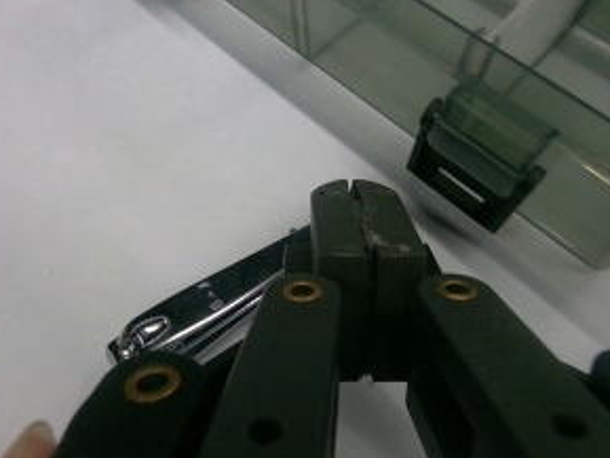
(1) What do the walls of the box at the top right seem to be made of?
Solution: They seem to be made of clear, slightly greenish plastic.
(2) what depth is pixel [562, 199] at
[centimeters] Digits only.
Solution: 9.3
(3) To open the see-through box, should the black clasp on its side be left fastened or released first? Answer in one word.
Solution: Released
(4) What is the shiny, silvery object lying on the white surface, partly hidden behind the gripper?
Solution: A nail clipper
